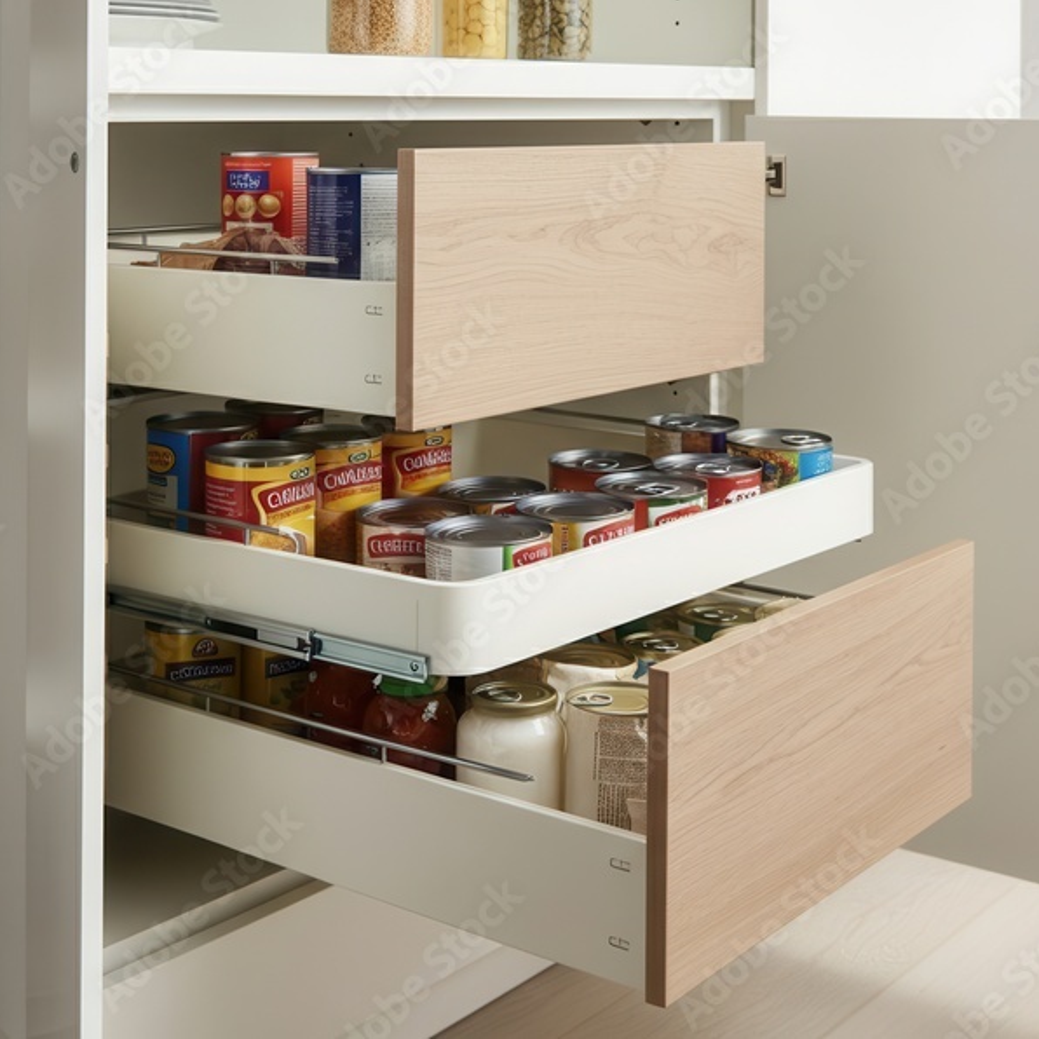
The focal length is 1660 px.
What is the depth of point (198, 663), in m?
1.35
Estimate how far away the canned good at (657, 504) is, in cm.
135.7
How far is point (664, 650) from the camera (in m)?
1.44
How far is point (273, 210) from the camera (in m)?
1.33
